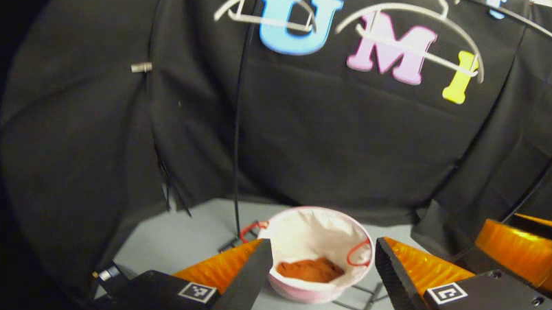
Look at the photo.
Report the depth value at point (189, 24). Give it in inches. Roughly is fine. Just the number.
30
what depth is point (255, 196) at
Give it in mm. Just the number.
1349
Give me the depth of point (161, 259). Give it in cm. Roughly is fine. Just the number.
95
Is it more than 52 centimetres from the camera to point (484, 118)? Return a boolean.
true
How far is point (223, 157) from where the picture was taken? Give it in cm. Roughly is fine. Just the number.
119
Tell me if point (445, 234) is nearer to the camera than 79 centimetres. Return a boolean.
false
